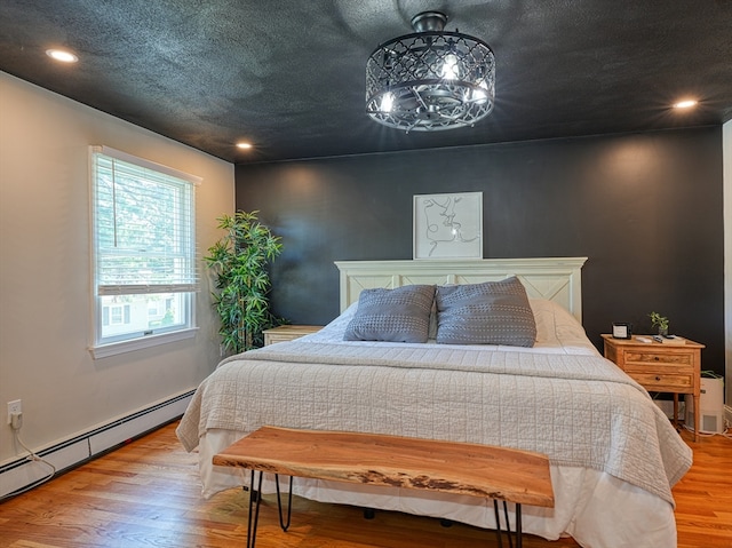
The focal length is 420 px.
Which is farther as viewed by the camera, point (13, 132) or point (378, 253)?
point (378, 253)

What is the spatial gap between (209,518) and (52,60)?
2.50 metres

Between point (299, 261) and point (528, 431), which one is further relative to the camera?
point (299, 261)

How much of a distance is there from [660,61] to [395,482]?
2503mm

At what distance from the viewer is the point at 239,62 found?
2256 mm

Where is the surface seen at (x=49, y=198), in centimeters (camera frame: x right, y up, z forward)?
(-194, 46, 256)

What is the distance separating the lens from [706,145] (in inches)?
130

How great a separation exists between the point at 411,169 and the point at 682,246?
2.31 m

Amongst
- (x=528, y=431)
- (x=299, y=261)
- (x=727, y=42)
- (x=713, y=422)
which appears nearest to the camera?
(x=528, y=431)

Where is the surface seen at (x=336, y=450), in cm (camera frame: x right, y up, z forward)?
(-12, -69, 165)

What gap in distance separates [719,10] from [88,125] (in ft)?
11.6

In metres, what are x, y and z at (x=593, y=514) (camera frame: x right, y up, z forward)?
(0.90, -0.95, 1.66)

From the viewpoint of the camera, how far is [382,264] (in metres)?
3.92

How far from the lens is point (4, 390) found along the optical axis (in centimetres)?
231

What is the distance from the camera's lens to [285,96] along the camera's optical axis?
2709mm

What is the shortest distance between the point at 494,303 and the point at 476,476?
155 cm

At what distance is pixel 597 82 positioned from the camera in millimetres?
2506

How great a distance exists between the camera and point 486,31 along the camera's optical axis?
1979 mm

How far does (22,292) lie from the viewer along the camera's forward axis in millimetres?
2402

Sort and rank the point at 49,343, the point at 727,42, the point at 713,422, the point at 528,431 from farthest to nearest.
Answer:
the point at 713,422 > the point at 49,343 > the point at 727,42 > the point at 528,431

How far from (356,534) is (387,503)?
0.72 feet

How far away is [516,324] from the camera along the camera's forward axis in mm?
2699
